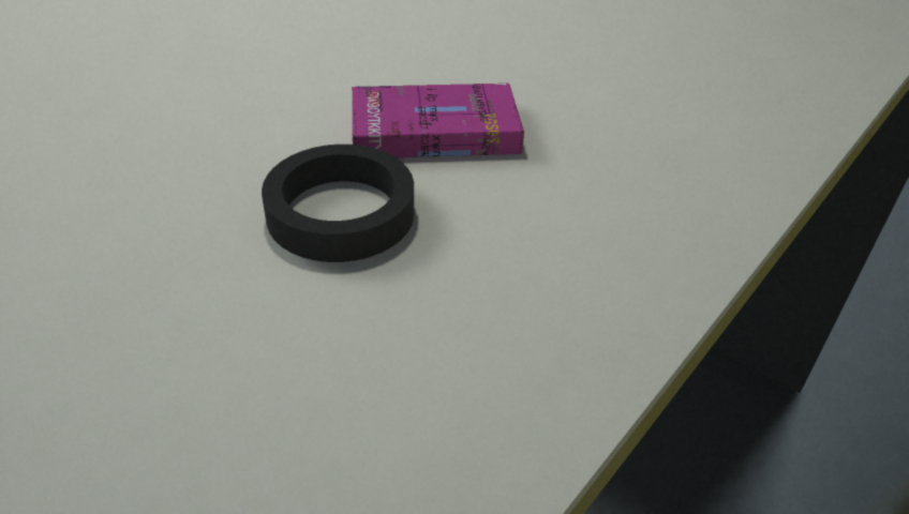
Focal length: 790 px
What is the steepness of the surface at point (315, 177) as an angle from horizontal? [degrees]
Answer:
90
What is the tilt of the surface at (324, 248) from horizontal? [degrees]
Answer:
90
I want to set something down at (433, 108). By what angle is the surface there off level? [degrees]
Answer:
0
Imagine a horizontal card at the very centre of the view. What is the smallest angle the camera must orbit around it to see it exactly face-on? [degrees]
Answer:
49
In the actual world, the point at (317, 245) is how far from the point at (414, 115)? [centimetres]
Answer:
16
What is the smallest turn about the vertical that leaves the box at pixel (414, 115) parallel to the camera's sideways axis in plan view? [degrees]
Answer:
6
